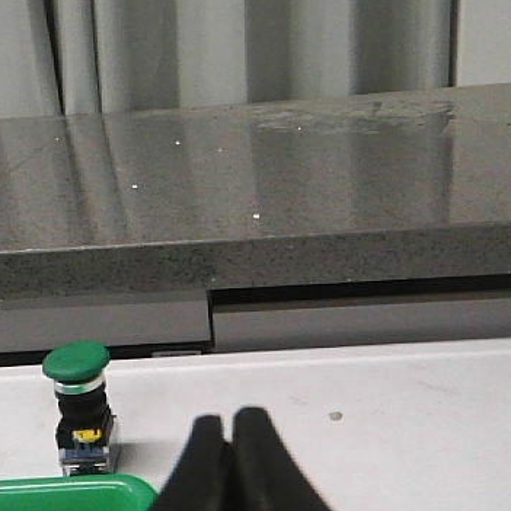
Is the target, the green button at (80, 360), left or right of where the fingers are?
Going by the photo, left.
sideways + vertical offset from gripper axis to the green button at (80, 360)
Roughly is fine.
The gripper should go 9 centimeters to the left and 12 centimeters down.
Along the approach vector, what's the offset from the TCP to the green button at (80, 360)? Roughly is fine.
The green button at (80, 360) is 27 centimeters ahead.
